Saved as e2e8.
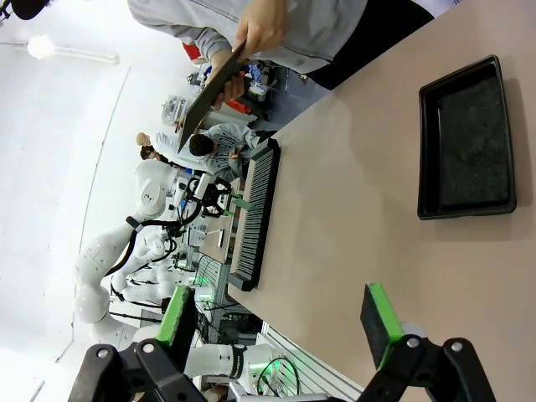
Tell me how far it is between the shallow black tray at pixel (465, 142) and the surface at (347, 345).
Approximately 1.2 feet
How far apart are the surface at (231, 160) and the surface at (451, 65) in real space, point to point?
Approximately 8.2 feet
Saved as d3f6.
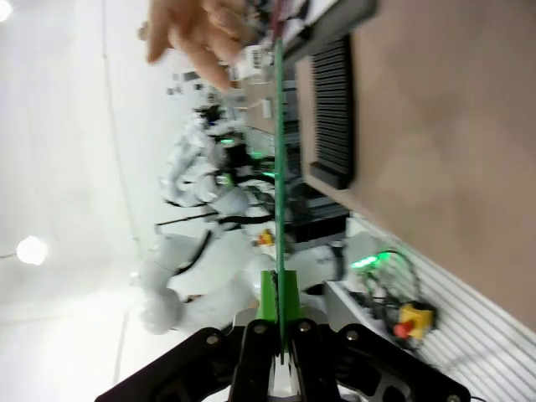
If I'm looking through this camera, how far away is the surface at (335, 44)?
Approximately 1.9 feet
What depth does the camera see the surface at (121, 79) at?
Approximately 14.1 feet
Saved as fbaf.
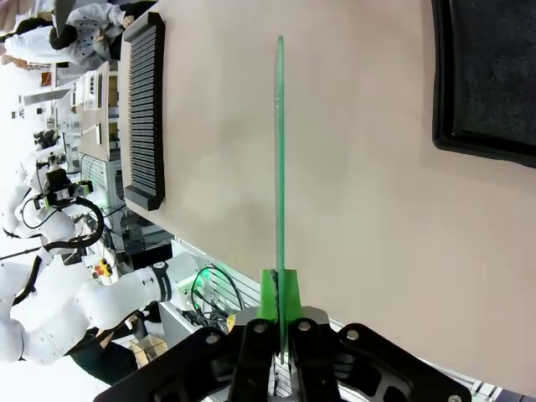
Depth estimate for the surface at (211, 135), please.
Approximately 1.7 feet
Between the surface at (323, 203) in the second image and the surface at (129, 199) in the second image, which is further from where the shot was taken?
The surface at (129, 199) in the second image
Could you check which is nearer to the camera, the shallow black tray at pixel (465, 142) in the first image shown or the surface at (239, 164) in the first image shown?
The shallow black tray at pixel (465, 142) in the first image shown
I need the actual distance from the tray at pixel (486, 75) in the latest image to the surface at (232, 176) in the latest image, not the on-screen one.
Approximately 1.3 feet
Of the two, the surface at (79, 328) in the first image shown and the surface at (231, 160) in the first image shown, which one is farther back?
The surface at (79, 328) in the first image shown
